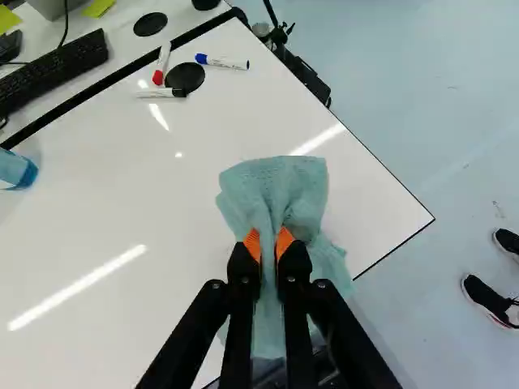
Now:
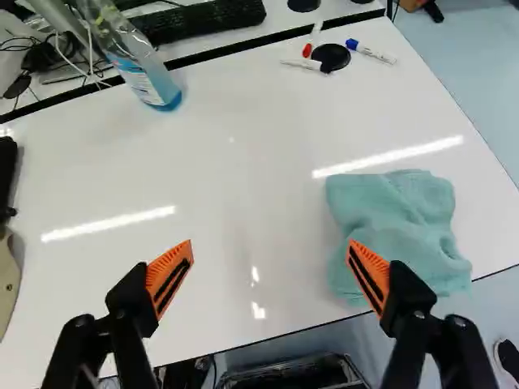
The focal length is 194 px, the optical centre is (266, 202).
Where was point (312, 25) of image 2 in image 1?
[159, 49]
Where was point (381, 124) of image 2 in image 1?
[244, 137]
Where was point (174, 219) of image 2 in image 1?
[51, 309]
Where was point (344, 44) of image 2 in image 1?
[195, 60]
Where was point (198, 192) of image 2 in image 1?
[69, 271]
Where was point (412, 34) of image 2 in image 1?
[309, 13]
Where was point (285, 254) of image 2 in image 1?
[169, 310]
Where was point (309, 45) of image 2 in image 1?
[159, 72]
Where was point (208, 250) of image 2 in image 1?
[92, 333]
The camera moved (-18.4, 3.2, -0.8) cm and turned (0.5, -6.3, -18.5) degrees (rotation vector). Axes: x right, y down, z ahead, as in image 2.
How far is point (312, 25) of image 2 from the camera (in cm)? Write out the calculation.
Match in image 1: (159, 49)
Lens distortion: small
Without the rotation = (159, 49) rotated by (-0.5, 6.3, 18.5) degrees = (236, 36)
Parallax in x = 236 - 312 = -76 px
Pixels from centre = 236 - 266 = -30 px
Depth = (focal length * move right - pixels from centre * move ahead) / parallax = (194 * (-18.4) - (-30) * (-0.8)) / (-76) = (-3569.6 - 24) / (-76) = -3593.6 / (-76) = 47.3 cm
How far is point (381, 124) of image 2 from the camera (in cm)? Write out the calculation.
Match in image 1: (244, 137)
Lens distortion: small
Without the rotation = (244, 137) rotated by (-0.5, 6.3, 18.5) degrees = (286, 139)
Parallax in x = 286 - 381 = -95 px
Pixels from centre = 286 - 266 = 20 px
Depth = (focal length * move right - pixels from centre * move ahead) / parallax = (194 * (-18.4) - 20 * (-0.8)) / (-95) = (-3569.6 - (-16)) / (-95) = -3553.6 / (-95) = 37.4 cm
